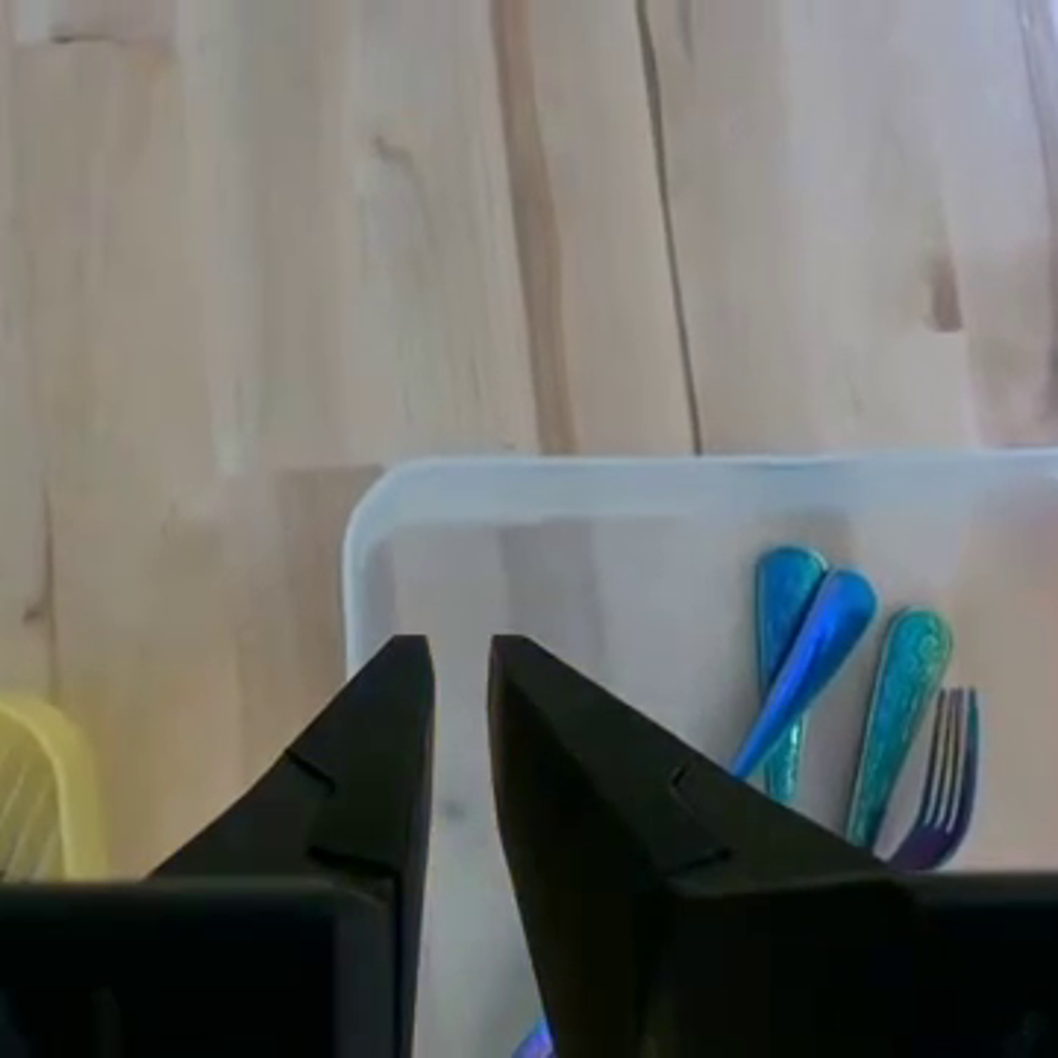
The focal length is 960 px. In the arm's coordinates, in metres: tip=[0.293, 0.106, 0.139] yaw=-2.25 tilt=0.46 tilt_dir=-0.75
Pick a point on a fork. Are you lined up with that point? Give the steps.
Fork: at (944, 809)
Going straight down, the gripper lands at: (412, 647)
Offset right in the picture ≈ 0.143 m
Offset up in the picture ≈ -0.044 m
Picture right, in the arm's axes = (cos(yaw), sin(yaw)) = (cos(-2.25), sin(-2.25)) = (-0.628, -0.778)
Picture up, in the arm's axes = (-sin(yaw), cos(yaw)) = (0.778, -0.628)
Move = offset right · picture right + offset up · picture up = 0.143 · (-0.628, -0.778) + (-0.044) · (0.778, -0.628) = (-0.124, -0.084) m
Goal = tip + move = (0.293, 0.106) + (-0.124, -0.084) = (0.169, 0.022) m
Distance to move = √((-0.124)² + (-0.084)²) = 0.150 m
Lined up (within 0.02 m)? 0.150 ≥ 0.02, so no
